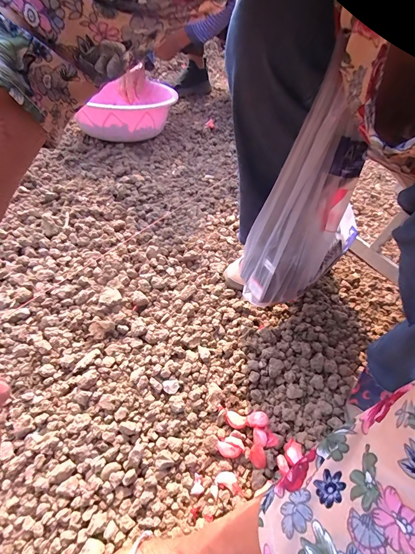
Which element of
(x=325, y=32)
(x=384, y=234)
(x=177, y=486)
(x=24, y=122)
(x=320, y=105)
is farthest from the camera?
(x=384, y=234)

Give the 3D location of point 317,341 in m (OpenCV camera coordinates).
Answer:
(0.188, 0.110, 0.496)

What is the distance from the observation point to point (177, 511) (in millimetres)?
339

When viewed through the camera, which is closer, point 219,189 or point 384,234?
point 384,234

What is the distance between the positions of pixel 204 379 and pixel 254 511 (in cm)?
23.2

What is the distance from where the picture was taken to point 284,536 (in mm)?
191

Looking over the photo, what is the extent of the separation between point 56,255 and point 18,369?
248 millimetres

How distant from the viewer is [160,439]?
1.262ft

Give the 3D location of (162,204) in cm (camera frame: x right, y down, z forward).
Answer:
(-11.3, -18.2, 73.5)

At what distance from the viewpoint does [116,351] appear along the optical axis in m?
0.465

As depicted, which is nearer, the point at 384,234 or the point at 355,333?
the point at 355,333

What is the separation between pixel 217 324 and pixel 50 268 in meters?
0.343

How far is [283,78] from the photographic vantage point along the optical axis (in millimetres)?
258

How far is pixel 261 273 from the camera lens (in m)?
0.420

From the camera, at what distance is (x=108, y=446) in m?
0.374

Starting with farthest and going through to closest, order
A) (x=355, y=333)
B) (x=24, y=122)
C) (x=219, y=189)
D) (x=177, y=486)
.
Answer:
(x=219, y=189) → (x=355, y=333) → (x=177, y=486) → (x=24, y=122)

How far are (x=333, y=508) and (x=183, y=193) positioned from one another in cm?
72.7

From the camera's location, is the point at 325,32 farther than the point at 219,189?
No

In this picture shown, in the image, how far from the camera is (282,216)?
0.358 meters

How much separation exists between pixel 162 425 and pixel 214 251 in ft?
1.181

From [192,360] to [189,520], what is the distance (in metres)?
0.193

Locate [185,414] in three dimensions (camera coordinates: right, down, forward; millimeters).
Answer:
(-32, 196, 413)

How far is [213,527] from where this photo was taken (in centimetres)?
24.3
